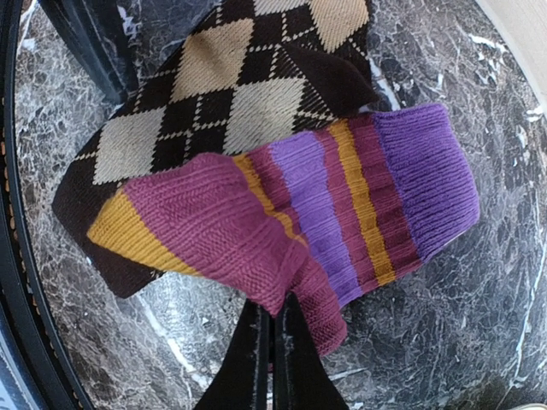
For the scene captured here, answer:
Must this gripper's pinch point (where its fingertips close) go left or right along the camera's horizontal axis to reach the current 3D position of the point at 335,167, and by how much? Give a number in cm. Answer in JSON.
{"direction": "right", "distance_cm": 3.1}

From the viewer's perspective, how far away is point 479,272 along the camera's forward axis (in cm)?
15.2

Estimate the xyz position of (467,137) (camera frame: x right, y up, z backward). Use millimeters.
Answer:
(123, 41, -145)

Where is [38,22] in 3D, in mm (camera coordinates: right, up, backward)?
(-148, 120, -125)

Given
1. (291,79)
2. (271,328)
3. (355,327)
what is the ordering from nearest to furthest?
(271,328) → (291,79) → (355,327)

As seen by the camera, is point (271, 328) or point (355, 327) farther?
point (355, 327)

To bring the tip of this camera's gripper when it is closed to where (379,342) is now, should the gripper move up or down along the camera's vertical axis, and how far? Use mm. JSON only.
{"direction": "down", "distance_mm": 50}

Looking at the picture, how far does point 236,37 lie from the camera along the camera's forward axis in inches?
4.70

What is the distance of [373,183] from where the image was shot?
13.2cm

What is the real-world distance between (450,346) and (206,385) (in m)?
0.160

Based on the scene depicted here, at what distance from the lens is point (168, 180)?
3.03 inches

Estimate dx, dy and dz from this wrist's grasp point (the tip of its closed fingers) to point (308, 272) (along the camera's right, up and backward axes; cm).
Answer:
(1.4, 0.7, -1.8)

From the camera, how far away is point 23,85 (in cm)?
12.8

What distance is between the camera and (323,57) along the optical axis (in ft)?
0.404

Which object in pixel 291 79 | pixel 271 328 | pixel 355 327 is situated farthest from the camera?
pixel 355 327

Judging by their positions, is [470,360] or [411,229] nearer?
[411,229]

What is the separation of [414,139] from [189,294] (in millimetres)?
136

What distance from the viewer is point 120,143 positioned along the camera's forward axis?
12.9 cm

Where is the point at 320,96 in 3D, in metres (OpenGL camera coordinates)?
(0.025, 0.049, -0.123)

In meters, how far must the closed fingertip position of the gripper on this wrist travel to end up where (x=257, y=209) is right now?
0.031

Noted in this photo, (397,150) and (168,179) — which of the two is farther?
(397,150)

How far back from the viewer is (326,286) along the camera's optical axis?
101mm

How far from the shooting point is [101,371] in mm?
143

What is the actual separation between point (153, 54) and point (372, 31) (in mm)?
121

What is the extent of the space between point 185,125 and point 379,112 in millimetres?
99

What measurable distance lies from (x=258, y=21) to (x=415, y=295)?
17.0 centimetres

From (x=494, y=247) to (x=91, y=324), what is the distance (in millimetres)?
256
